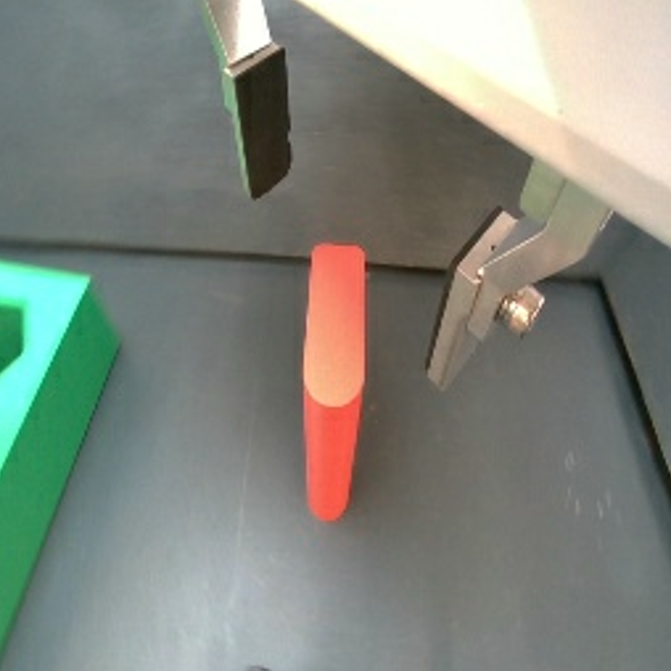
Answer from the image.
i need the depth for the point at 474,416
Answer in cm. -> The point at 474,416 sits about 26.5 cm away.
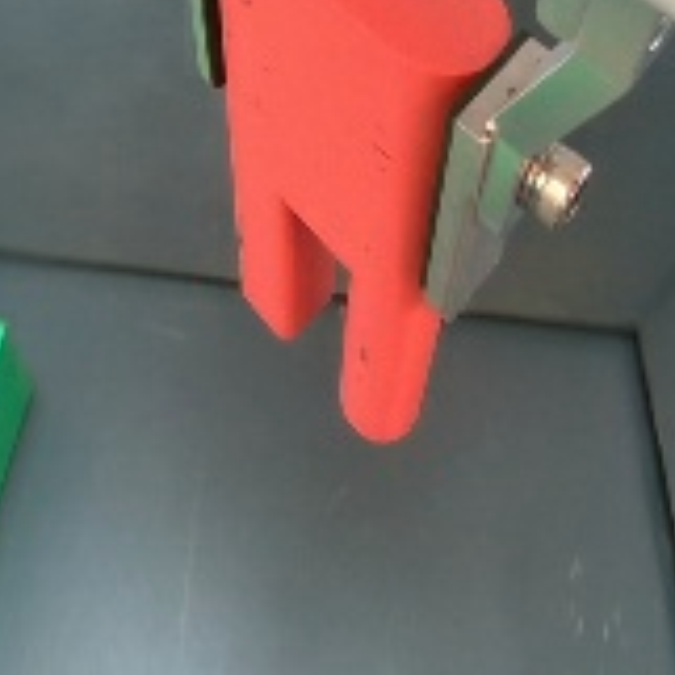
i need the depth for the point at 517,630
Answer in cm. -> The point at 517,630 sits about 33.2 cm away.
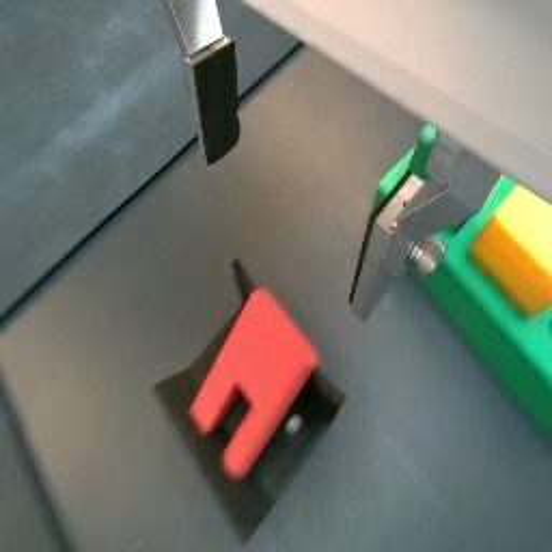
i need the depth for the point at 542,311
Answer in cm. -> The point at 542,311 sits about 25.4 cm away.
